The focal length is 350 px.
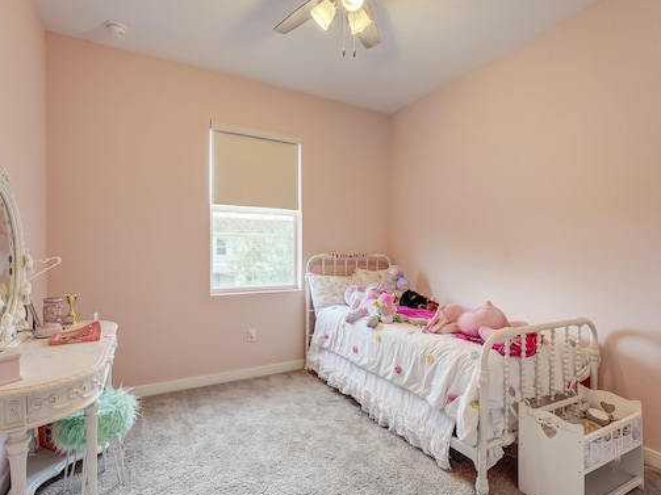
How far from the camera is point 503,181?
9.37 ft

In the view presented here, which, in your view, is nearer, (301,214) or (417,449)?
(417,449)

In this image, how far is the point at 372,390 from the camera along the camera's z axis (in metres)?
2.54

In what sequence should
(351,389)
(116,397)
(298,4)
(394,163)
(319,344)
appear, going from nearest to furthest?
(116,397), (298,4), (351,389), (319,344), (394,163)

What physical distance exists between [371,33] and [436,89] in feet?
5.07

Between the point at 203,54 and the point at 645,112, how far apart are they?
3.03 meters

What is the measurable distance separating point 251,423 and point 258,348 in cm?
93

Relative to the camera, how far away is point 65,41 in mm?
2563

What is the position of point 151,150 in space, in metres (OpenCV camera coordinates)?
(-1.45, -0.79, 2.85)

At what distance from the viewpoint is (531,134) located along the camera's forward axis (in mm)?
2669

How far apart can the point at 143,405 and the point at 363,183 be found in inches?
114

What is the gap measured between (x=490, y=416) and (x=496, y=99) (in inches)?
95.0

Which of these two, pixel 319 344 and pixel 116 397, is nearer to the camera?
pixel 116 397

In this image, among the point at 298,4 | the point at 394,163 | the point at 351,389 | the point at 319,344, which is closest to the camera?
the point at 298,4

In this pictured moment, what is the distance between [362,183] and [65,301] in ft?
9.38

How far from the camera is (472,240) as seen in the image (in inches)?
123

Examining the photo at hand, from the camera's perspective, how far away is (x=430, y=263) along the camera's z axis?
11.6 ft

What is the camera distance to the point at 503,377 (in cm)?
180

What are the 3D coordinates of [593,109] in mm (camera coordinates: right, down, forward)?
(1675, -877, 2296)

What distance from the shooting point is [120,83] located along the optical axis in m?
2.75

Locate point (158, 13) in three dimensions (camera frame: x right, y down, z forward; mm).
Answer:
(-1138, -1543, 2347)

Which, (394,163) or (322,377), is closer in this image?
(322,377)

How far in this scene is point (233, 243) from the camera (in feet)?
10.7
